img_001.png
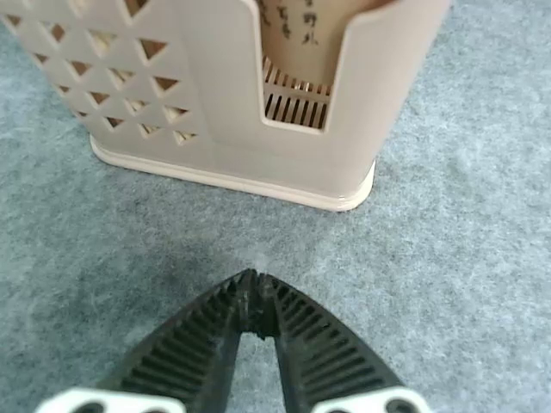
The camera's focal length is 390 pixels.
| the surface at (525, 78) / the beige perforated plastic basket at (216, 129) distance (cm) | 19.2 |
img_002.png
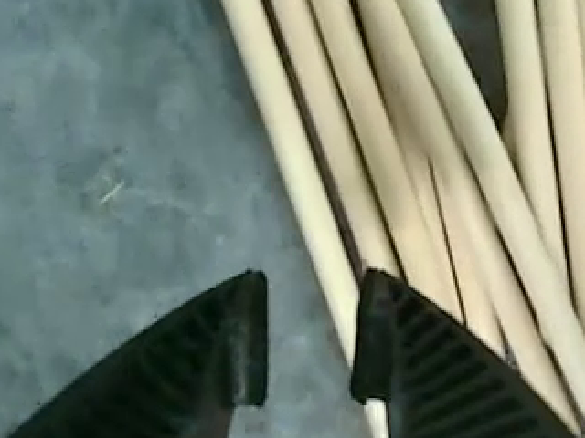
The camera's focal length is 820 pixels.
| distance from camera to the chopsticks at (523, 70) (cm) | 13.3 |
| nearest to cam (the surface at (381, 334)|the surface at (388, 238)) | surface at (381, 334) |
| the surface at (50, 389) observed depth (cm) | 15.6 |
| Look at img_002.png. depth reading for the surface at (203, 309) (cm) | 11.5 |
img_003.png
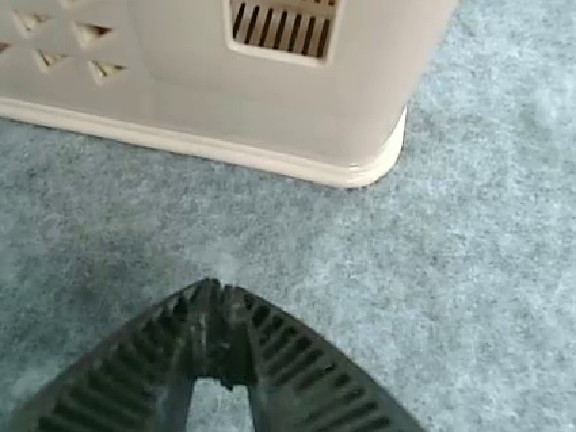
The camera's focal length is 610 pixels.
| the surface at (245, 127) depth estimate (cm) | 17.2 |
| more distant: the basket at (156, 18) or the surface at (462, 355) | surface at (462, 355) |
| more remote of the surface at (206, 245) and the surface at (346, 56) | surface at (206, 245) |
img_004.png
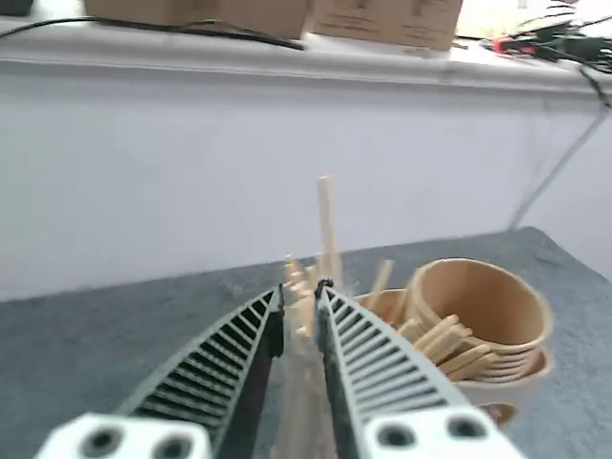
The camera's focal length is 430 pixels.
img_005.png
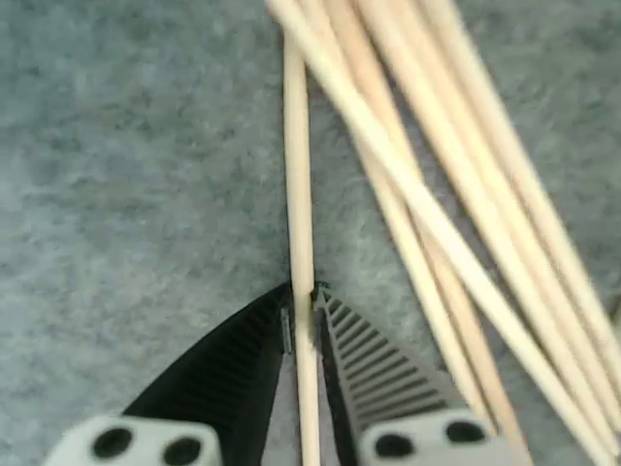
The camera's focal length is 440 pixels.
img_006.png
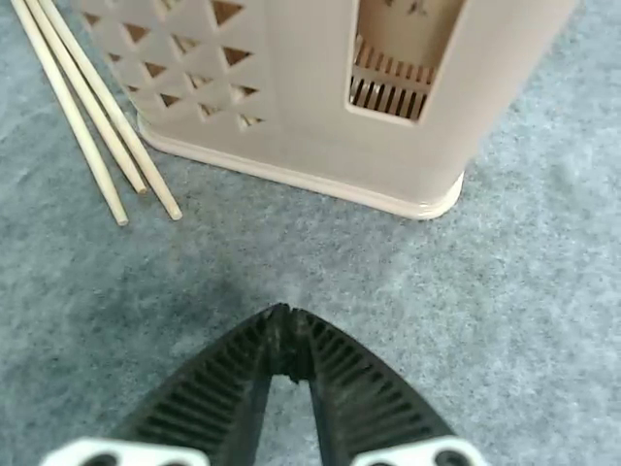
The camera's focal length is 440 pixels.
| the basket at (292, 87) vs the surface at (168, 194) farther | surface at (168, 194) |
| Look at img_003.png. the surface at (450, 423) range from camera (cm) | 16.3 |
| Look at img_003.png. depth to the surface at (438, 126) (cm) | 19.9 |
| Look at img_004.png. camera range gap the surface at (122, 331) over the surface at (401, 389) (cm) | 35.1 |
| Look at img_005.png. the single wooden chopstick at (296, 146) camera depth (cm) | 10.0 |
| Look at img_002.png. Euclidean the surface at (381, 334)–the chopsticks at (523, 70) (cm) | 5.2 |
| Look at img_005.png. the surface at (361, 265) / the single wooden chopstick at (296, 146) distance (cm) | 3.5 |
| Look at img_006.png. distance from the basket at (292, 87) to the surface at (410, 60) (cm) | 3.6 |
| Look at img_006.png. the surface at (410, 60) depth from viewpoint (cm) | 11.9 |
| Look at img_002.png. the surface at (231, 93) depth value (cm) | 13.7 |
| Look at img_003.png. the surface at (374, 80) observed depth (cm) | 14.0 |
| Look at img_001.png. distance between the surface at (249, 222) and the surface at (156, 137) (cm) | 5.6 |
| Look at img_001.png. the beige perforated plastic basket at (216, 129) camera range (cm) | 15.2 |
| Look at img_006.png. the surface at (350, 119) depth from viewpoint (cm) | 13.8 |
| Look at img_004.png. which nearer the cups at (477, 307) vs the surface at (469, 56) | cups at (477, 307) |
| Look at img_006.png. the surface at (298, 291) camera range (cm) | 16.8 |
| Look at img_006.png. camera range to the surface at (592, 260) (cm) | 17.6 |
